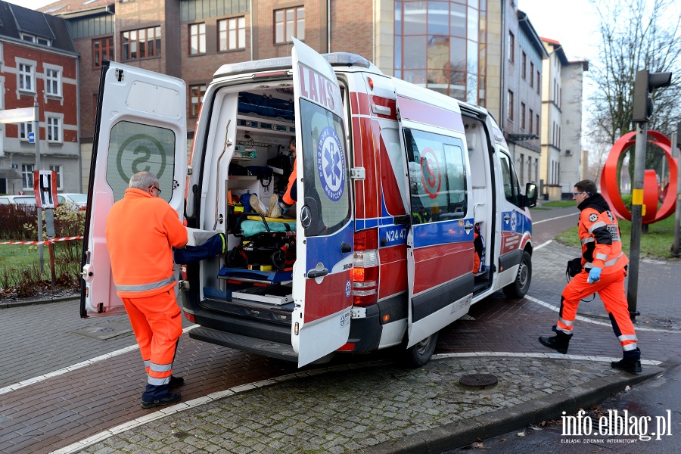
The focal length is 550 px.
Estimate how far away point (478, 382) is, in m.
4.750
